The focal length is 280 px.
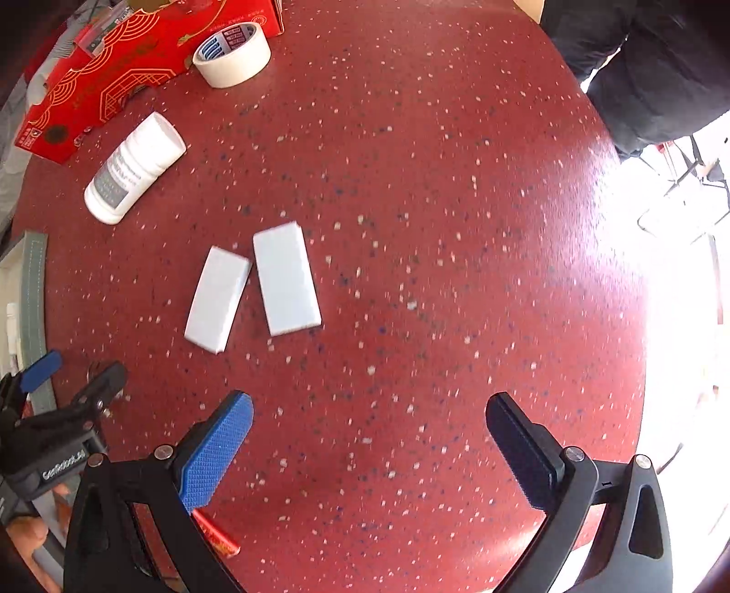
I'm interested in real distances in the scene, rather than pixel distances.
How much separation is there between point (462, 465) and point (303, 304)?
128 mm

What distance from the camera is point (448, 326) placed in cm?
13.8

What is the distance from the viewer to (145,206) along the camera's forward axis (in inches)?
5.22

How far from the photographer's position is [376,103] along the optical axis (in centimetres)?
13.2

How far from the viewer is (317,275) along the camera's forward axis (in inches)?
5.36

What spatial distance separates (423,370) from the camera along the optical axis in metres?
0.139

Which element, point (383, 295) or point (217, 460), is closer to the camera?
point (217, 460)

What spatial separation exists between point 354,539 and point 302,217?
0.661 feet

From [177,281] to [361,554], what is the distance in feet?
0.709

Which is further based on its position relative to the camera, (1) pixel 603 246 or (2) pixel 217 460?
(1) pixel 603 246

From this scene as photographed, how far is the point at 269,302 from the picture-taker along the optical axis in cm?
13.5

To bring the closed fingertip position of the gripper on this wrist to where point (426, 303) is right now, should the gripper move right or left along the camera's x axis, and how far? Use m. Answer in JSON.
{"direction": "right", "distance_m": 0.028}

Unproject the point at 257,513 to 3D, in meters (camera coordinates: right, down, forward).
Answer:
(-0.073, 0.134, 0.142)

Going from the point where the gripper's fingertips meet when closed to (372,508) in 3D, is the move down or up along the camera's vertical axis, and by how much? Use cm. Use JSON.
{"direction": "down", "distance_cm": 8.4}

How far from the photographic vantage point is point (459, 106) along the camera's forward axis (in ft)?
0.435

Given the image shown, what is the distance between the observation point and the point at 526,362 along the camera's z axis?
0.458 ft

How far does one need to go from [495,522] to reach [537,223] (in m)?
0.202

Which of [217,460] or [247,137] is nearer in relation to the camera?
[217,460]

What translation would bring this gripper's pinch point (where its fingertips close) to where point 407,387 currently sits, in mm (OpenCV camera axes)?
(19, 2, 10)

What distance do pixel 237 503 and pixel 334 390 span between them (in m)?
0.112

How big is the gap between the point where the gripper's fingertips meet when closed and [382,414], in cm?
2.0

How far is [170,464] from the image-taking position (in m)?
0.057

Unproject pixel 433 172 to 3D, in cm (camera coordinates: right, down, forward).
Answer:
(3.5, -7.4, 13.4)

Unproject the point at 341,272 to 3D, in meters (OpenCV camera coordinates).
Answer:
(-0.013, -0.020, 0.136)

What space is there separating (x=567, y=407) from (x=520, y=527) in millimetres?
107
